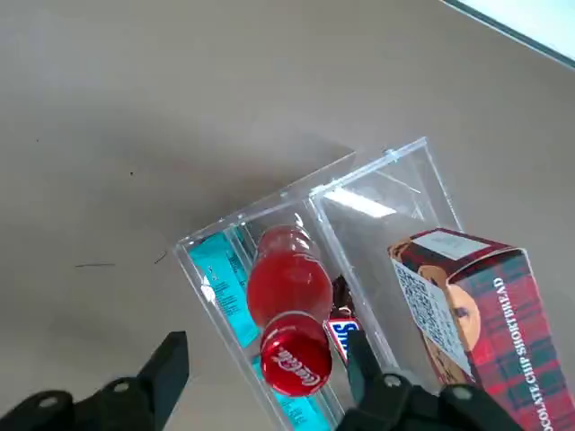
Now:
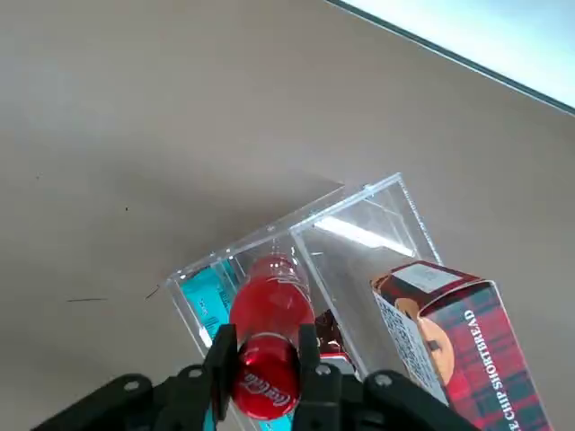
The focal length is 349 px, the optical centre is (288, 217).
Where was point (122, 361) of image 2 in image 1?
[132, 325]
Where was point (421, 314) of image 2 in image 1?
[450, 282]
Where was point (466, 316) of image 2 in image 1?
[495, 284]
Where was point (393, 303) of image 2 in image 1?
[417, 270]
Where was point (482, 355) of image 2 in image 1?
[509, 321]
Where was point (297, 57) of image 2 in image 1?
[310, 13]
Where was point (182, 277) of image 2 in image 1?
[191, 242]
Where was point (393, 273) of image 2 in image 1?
[413, 240]
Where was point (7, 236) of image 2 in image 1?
[10, 200]
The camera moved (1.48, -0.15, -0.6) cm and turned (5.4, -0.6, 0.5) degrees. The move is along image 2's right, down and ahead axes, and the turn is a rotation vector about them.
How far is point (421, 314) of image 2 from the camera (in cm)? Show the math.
Match in image 1: (450, 282)
Lens distortion: small
Corrected for the turn = (450, 282) rotated by (-5.4, 0.6, -0.5) degrees = (459, 316)
Shift in x = 459 - 421 = 38 px
Pixels from centre = 459 - 288 = 171 px
Depth = (focal length × move right - pixels from centre × move ahead) / shift = (349 × 1.48 - 171 × (-0.6)) / 38 = (516.52 - (-102.6)) / 38 = 619.12 / 38 = 16.3 cm
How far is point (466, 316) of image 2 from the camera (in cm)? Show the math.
Match in image 1: (495, 284)
Lens distortion: small
Corrected for the turn = (495, 284) rotated by (-5.4, 0.6, -0.5) degrees = (506, 317)
Shift in x = 506 - 466 = 40 px
Pixels from centre = 506 - 288 = 218 px
Depth = (focal length × move right - pixels from centre × move ahead) / shift = (349 × 1.48 - 218 × (-0.6)) / 40 = (516.52 - (-130.8)) / 40 = 647.32 / 40 = 16.2 cm
